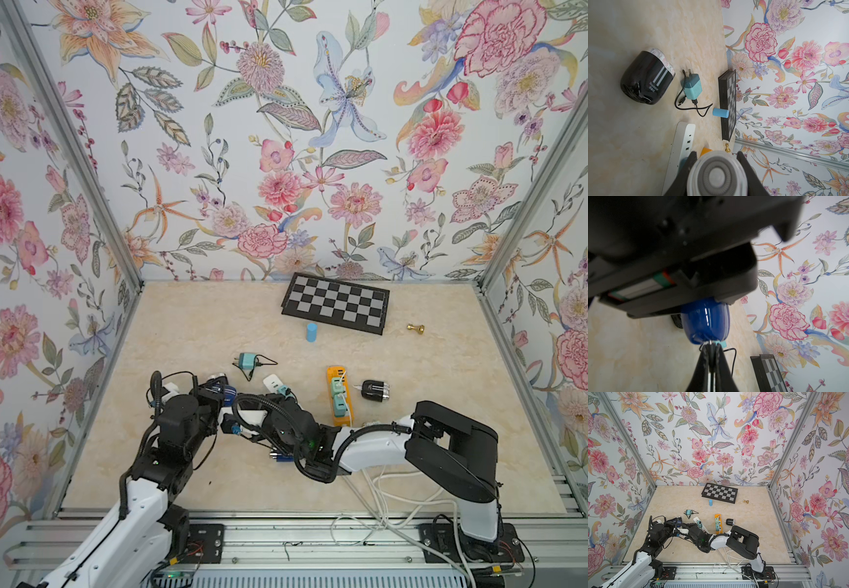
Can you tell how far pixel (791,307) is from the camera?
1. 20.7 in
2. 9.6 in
1
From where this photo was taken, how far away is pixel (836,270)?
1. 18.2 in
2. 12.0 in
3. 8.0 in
1
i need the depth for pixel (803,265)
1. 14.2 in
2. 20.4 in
2
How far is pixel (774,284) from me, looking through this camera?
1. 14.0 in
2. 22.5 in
2
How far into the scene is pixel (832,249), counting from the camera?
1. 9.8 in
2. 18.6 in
2
